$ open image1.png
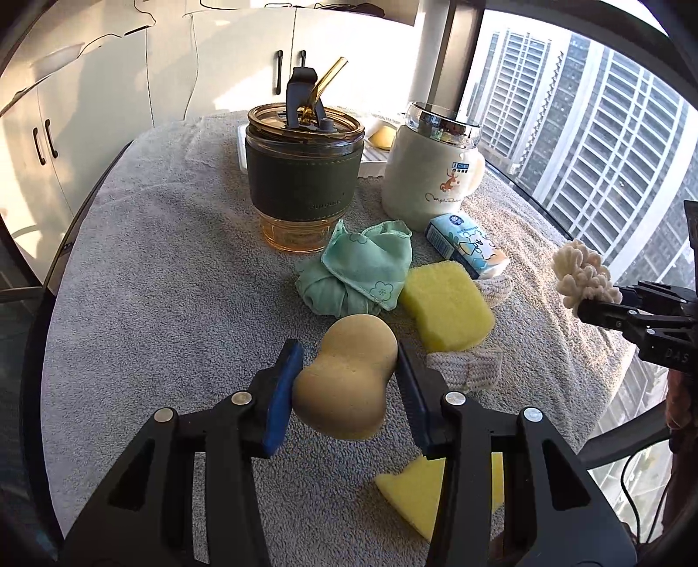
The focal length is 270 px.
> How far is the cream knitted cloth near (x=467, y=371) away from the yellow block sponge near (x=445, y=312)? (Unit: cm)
approximately 4.3 cm
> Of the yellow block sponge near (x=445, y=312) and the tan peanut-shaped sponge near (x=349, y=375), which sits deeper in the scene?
the yellow block sponge
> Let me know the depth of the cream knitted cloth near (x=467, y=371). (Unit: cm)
approximately 15.0 cm
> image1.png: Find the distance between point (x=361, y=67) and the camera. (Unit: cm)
approximately 59.9 cm
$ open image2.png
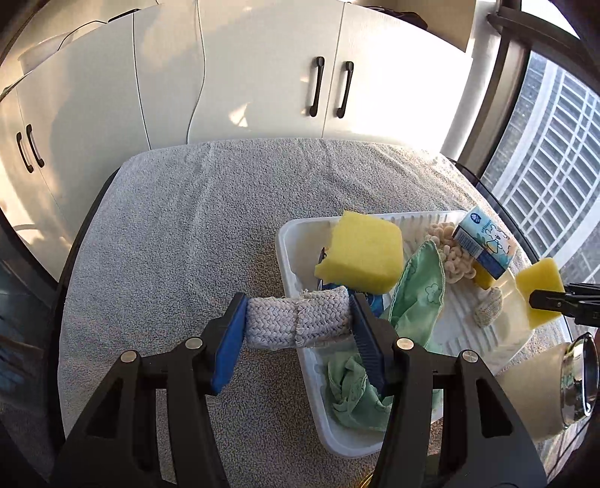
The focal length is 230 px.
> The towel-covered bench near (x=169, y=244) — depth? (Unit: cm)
approximately 21.3 cm
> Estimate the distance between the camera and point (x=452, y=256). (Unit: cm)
approximately 20.1 cm
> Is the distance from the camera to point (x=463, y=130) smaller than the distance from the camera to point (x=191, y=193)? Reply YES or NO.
NO
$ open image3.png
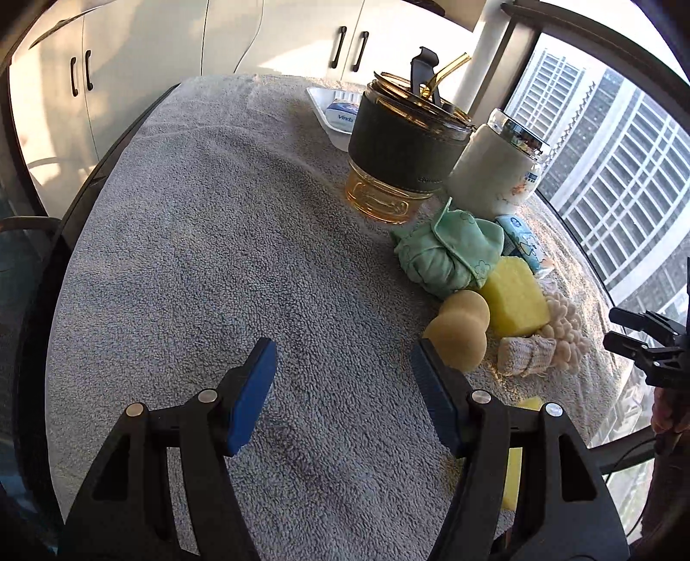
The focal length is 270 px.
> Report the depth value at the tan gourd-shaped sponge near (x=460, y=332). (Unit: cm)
approximately 13.3 cm
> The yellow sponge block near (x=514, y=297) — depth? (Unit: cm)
approximately 17.2 cm
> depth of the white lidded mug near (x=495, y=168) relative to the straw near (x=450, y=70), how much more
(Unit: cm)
approximately 7.2 cm
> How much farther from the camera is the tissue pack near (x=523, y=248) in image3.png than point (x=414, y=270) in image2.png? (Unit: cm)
7.2 cm
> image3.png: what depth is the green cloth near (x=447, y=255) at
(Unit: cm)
approximately 15.9 cm
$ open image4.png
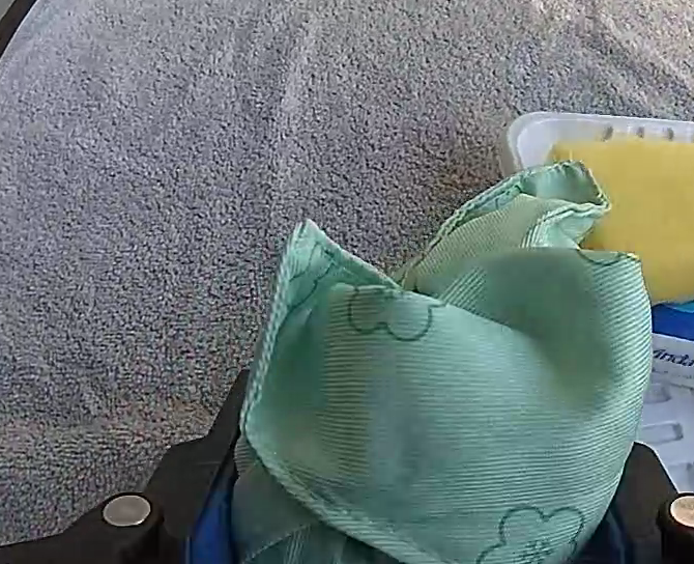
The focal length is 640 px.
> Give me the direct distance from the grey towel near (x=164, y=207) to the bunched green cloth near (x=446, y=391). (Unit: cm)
approximately 18.6 cm
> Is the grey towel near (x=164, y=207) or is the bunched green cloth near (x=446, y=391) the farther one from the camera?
the grey towel
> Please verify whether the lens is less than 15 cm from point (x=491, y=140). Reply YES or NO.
NO
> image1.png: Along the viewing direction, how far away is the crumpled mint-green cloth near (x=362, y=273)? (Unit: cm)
approximately 15.8 cm
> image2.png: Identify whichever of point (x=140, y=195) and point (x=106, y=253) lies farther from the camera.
point (x=140, y=195)
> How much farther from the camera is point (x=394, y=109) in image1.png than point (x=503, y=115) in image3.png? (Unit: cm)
55.5 cm
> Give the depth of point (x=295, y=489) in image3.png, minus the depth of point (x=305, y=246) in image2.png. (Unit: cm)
-11.8 cm
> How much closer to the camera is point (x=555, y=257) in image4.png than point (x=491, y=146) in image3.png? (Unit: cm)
12.0 cm
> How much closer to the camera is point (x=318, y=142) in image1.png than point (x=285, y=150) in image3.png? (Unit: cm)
10.7 cm
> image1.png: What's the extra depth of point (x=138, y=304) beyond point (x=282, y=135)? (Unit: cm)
approximately 2.4 cm
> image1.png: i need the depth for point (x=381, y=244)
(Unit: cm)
approximately 16.9 cm
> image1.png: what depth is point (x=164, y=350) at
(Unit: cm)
approximately 15.0 cm
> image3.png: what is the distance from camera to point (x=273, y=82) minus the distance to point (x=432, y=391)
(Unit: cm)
approximately 33.9 cm
